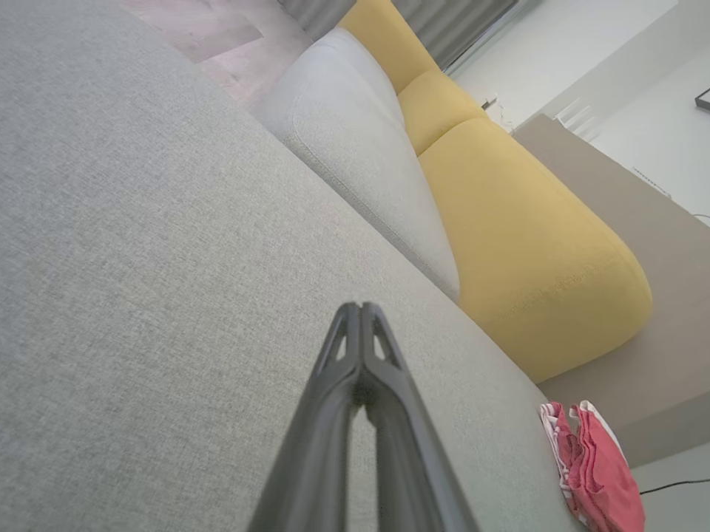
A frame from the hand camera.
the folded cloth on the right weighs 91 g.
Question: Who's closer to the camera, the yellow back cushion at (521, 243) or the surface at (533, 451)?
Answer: The surface at (533, 451) is closest.

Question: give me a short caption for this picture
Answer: gripper over a grey and yellow sofa

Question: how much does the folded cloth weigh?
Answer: the folded cloth weighs 91 g.

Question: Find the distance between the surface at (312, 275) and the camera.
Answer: About 0.299m.

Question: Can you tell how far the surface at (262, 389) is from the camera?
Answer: It's about 0.204m away.

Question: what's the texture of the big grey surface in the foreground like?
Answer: it's a fabric with a fine, speckled grey weave.

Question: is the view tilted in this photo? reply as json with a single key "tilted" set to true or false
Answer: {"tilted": true}

